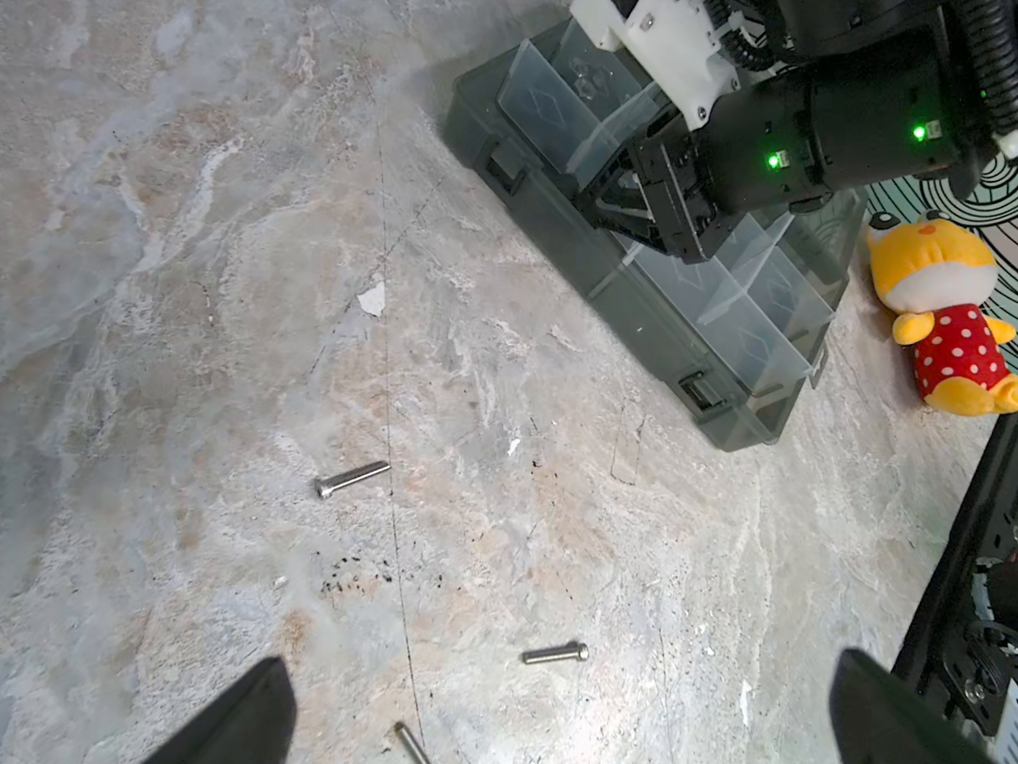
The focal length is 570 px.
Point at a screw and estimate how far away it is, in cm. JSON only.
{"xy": [573, 650], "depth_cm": 30.0}
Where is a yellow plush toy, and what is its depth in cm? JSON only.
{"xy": [931, 260], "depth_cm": 52.6}
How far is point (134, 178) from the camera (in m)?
0.284
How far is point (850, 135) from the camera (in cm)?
23.1
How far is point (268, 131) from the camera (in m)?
0.328
